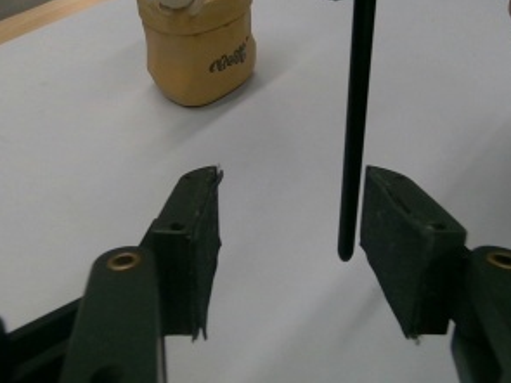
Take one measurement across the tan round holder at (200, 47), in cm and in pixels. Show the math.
Physical size ≈ 7.3 cm
Edges: (147, 45), (250, 28)
Apparent size = sqrt((250 - 147)^2 + (45 - 28)^2) = 104 px
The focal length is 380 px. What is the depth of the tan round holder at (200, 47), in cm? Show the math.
Depth = focal length * physical size / apparent size = 380 * 7.3 / 104 = 26.7 cm
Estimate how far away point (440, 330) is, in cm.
7.8
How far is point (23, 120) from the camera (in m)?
0.29
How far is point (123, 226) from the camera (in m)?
0.22
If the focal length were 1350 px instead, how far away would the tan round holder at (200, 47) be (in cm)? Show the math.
Depth = focal length * physical size / apparent size = 1350 * 7.3 / 104 = 94.8 cm
